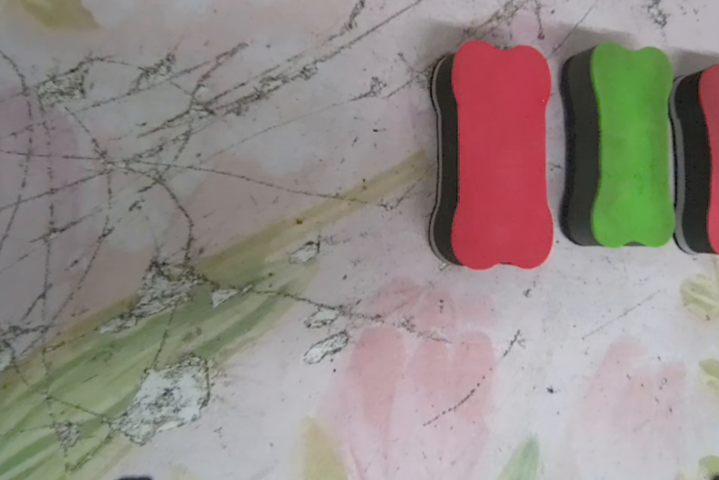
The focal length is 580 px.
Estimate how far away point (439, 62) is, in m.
0.21
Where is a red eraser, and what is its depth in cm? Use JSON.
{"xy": [497, 232], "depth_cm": 19.2}
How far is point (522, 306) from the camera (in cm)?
21.7
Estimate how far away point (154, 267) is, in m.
0.17
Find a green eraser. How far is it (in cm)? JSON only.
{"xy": [617, 85], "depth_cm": 21.2}
